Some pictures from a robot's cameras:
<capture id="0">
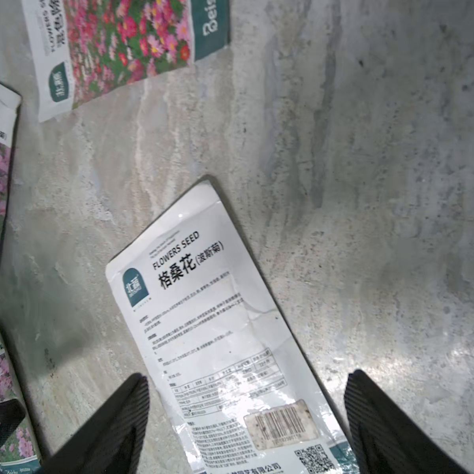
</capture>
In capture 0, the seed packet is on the left.
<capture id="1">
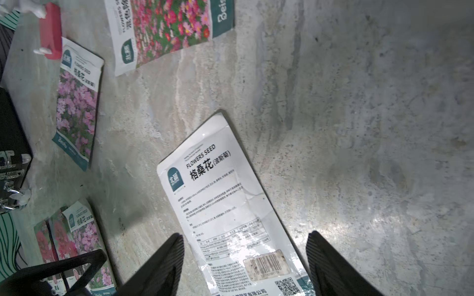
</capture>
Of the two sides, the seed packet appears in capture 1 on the left.
